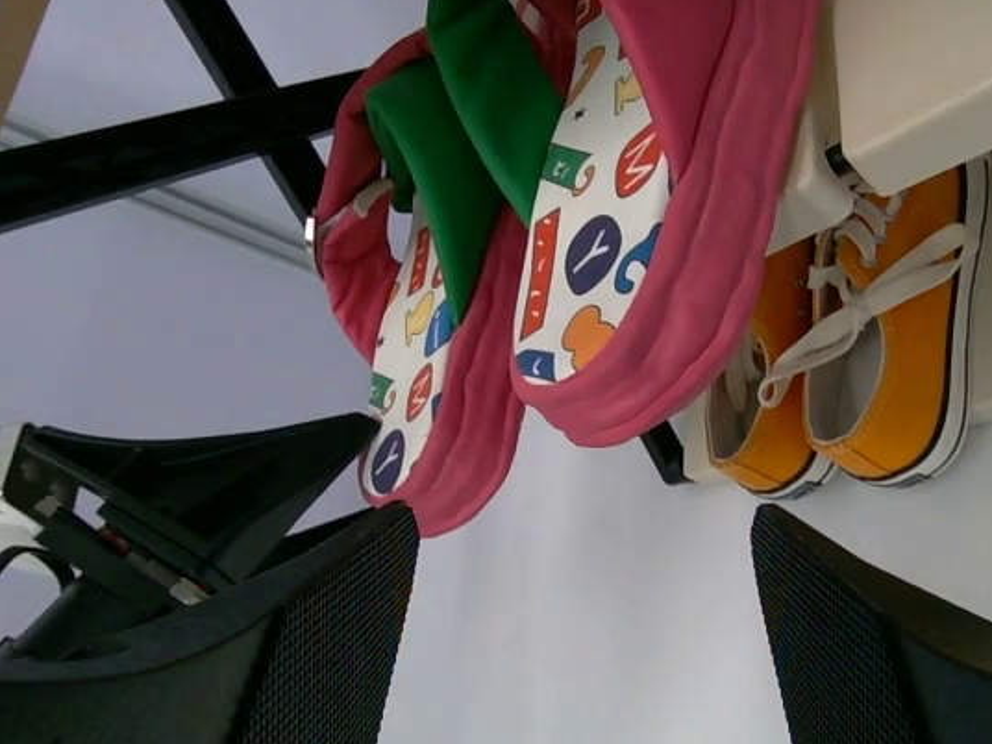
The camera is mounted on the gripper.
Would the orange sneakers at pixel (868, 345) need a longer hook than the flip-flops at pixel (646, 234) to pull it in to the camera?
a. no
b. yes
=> b.
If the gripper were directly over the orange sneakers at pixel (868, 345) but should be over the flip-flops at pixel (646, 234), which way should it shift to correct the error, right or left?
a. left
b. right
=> a.
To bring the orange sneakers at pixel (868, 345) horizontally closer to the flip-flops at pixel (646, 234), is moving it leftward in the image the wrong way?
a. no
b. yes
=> a.
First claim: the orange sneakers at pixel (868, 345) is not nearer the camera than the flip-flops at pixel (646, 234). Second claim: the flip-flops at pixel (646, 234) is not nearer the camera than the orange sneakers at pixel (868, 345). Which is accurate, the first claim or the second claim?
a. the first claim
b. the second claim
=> a.
